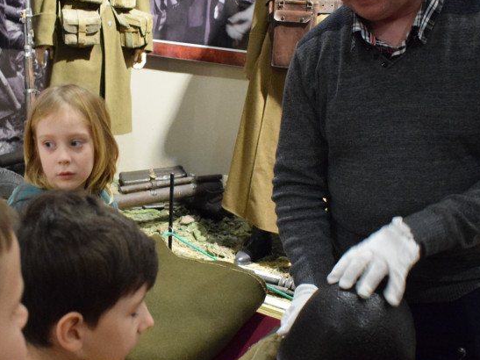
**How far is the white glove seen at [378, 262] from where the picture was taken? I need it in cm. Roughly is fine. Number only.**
115

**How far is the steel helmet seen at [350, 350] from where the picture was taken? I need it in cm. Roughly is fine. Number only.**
108

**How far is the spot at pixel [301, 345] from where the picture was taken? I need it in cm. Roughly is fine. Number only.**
113

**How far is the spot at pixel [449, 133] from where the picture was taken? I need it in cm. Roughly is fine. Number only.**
126

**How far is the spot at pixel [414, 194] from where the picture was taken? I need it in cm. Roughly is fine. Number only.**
131

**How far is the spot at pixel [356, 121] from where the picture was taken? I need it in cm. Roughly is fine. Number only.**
133

